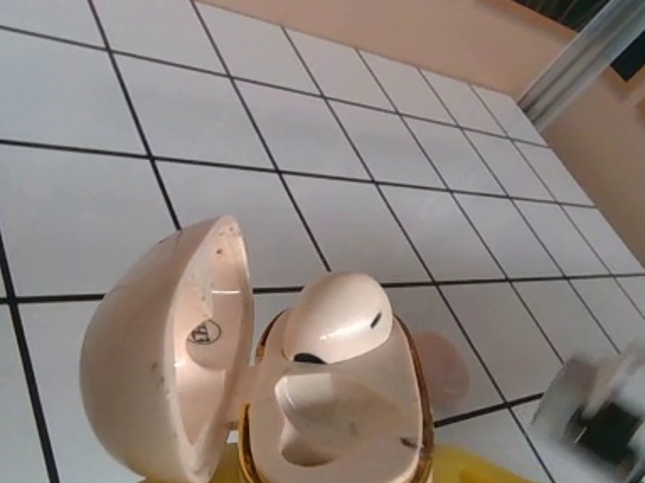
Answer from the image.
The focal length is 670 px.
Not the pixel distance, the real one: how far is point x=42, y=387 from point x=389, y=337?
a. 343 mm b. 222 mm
b
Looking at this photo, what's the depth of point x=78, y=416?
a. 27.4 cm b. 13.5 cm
a
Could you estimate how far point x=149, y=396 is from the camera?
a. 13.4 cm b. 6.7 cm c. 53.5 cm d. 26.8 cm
b
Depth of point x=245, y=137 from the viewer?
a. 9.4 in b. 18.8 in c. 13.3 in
b
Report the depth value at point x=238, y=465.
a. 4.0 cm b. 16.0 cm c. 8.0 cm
c
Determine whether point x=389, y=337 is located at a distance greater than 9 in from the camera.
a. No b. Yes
a
